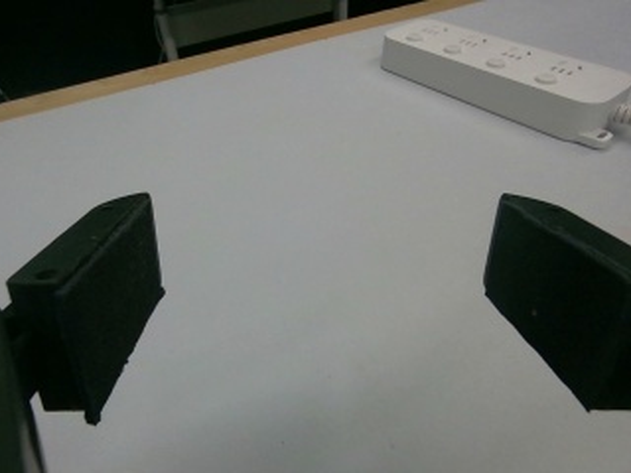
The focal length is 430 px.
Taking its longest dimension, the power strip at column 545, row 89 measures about 20.1 cm.
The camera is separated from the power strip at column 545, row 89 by 31.4 cm.
